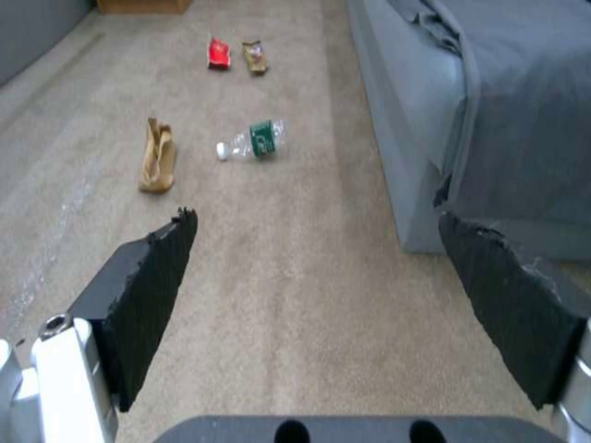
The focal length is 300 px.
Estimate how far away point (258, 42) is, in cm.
118.5
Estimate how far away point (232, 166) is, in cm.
76.4
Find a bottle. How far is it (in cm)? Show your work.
Position in the image: (263, 137)
Opposite edges: (216, 152), (285, 132)
Size in the image = sqrt((285 - 216)**2 + (152 - 132)**2) = 72 px
Real size ~ 17.8 cm
Distance from the camera = focal length * real size / size in the image = 300 * 17.8 / 72 = 74.2 cm
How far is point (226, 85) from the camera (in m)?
1.02
